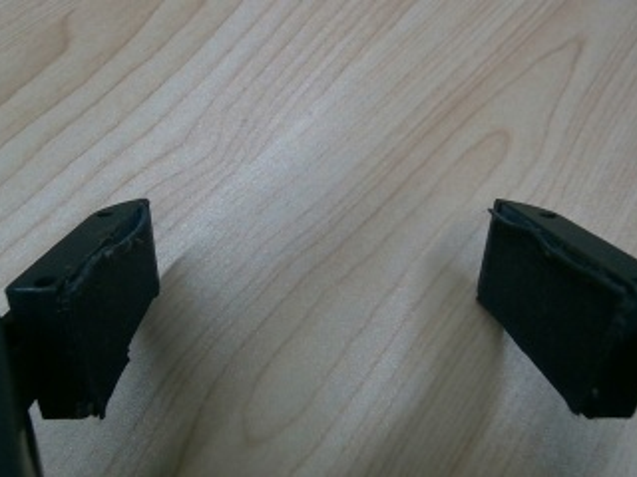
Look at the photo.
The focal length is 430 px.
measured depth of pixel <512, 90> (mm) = 132
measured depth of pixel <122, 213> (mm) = 78
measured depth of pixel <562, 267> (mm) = 72
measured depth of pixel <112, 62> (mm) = 127
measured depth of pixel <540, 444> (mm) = 91
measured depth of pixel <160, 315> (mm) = 97
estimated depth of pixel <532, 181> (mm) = 118
